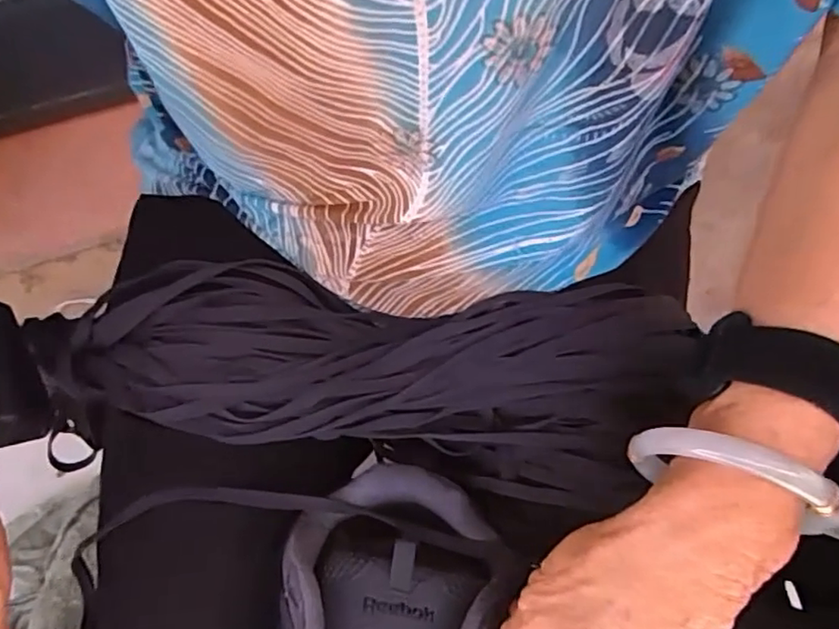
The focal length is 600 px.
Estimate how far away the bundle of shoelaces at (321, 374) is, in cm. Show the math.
Endpoints: (27, 323), (682, 421)
Physical size: about 36.8 cm
Size in the image = sqrt((682 - 27)^2 + (421 - 323)^2) = 662 px
Depth = focal length * physical size / size in the image = 600 * 36.8 / 662 = 33.4 cm
